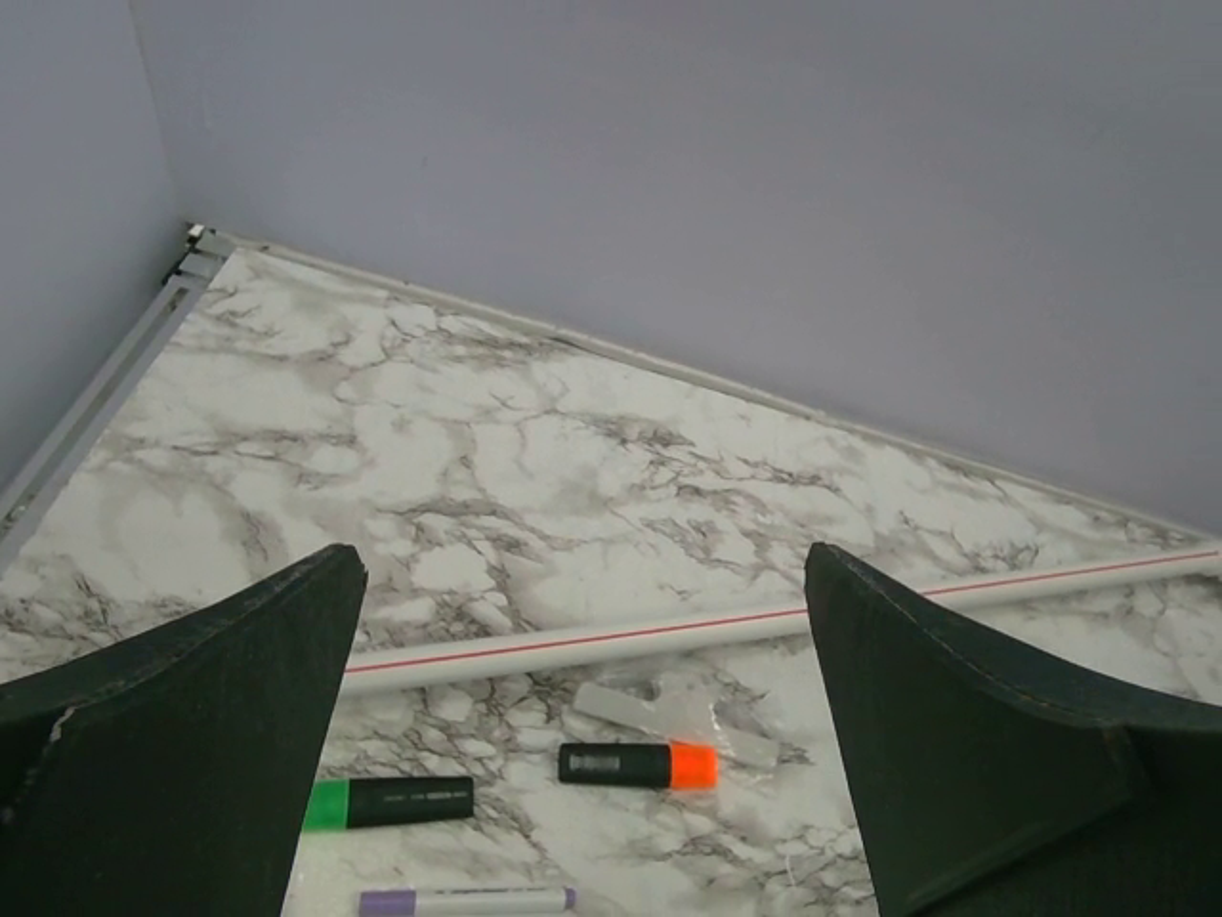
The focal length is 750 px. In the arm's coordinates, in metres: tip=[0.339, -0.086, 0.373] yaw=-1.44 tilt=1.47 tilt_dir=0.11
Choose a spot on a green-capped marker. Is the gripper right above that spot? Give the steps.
Green-capped marker: pixel (388, 803)
Where the gripper would land: (448, 832)
Gap right in the picture: about -0.037 m
Gap up in the picture: about 0.013 m
Picture right, in the arm's axes = (cos(yaw), sin(yaw)) = (cos(-1.44), sin(-1.44)) = (0.130, -0.991)
Picture up, in the arm's axes = (-sin(yaw), cos(yaw)) = (0.991, 0.130)
Move = gap right * picture right + gap up * picture up = -0.037 * (0.130, -0.991) + 0.013 * (0.991, 0.130) = (0.008, 0.038) m
Goal = tip + move = (0.339, -0.086) + (0.008, 0.038) = (0.347, -0.048) m
Distance to move = sqrt(0.008^2 + 0.038^2) = 0.039 m
Lined up (within 0.02 m)? 0.039 >= 0.02, so no
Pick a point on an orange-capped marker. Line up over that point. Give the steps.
Orange-capped marker: pixel (636, 765)
Where the gripper would land: (448, 832)
Gap right in the picture: about 0.115 m
Gap up in the picture: about 0.043 m
Picture right, in the arm's axes = (cos(yaw), sin(yaw)) = (cos(-1.44), sin(-1.44)) = (0.130, -0.991)
Picture up, in the arm's axes = (-sin(yaw), cos(yaw)) = (0.991, 0.130)
Move = gap right * picture right + gap up * picture up = 0.115 * (0.130, -0.991) + 0.043 * (0.991, 0.130) = (0.058, -0.108) m
Goal = tip + move = (0.339, -0.086) + (0.058, -0.108) = (0.397, -0.194) m
Distance to move = sqrt(0.058^2 + (-0.108)^2) = 0.123 m
Lined up already (within 0.02 m)? 0.123 >= 0.02, so no
